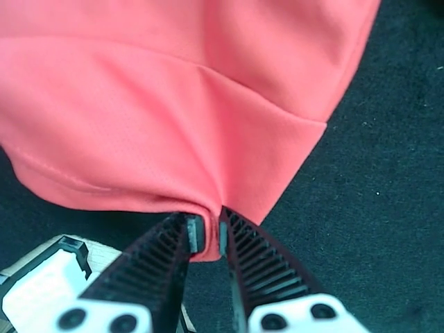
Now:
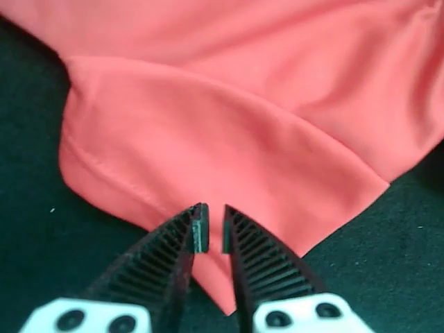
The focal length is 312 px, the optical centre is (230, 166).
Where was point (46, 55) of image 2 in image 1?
out of view
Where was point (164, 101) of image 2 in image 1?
out of view
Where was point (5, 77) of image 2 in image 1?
out of view
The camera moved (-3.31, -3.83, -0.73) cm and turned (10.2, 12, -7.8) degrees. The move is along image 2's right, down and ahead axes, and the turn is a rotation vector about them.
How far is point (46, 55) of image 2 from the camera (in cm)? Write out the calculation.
In image 1: out of view, so can't triangulate
Depth ≈ 12.5 cm
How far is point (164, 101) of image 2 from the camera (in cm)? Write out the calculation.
In image 1: out of view, so can't triangulate
Depth ≈ 13.3 cm
